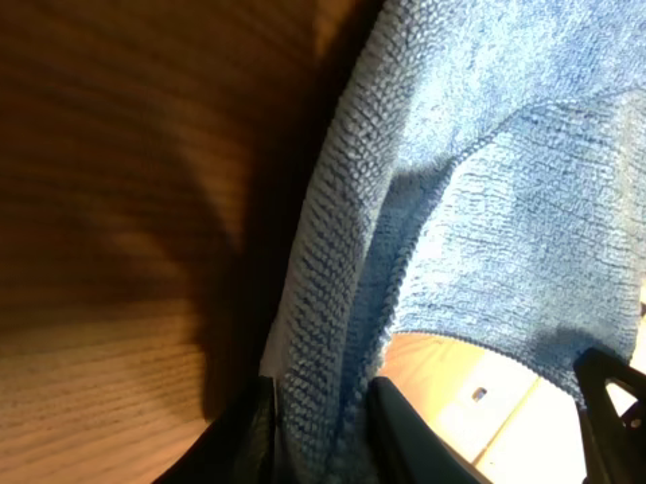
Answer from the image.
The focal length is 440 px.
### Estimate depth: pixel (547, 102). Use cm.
about 15.3 centimetres

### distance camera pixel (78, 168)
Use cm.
about 6.3 centimetres

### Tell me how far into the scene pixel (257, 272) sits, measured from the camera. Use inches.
about 4.5 inches

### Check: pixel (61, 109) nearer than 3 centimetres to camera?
no

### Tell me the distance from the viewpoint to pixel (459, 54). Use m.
about 0.110 metres

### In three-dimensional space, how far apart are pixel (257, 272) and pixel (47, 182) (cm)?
about 6.0 centimetres

